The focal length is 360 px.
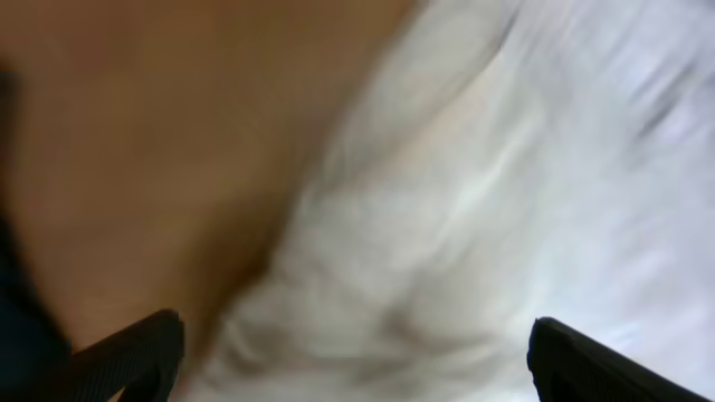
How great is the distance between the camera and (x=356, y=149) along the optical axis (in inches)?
8.31

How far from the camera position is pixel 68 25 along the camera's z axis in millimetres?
215

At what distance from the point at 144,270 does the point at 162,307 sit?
0.02m

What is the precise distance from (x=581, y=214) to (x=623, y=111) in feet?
0.22

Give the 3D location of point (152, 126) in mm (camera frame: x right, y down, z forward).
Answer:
(-121, -44, 211)

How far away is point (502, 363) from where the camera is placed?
203mm

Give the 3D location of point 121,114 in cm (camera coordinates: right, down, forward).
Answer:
(-14.0, -5.2, 21.2)

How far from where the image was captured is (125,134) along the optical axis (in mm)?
211

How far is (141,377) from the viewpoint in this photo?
0.262ft

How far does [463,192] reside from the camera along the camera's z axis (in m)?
0.21

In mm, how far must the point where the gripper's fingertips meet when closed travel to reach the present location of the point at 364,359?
121

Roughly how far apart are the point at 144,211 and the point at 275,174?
0.257 feet

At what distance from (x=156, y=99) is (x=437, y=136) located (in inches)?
6.55

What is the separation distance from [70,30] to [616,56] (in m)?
0.33

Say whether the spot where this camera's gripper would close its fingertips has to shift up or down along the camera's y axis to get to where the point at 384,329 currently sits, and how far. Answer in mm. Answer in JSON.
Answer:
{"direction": "down", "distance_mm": 38}

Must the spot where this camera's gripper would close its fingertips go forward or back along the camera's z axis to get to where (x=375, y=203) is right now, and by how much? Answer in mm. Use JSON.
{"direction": "forward", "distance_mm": 114}

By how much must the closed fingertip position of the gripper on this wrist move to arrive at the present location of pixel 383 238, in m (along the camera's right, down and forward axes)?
(0.015, -0.013, 0.112)

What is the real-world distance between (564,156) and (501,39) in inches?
3.13

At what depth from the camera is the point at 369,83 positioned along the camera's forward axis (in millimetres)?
214

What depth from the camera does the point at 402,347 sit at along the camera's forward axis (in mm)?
204

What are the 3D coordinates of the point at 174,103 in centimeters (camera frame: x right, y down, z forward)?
(-10.9, -5.8, 21.2)

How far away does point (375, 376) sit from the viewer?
202 mm
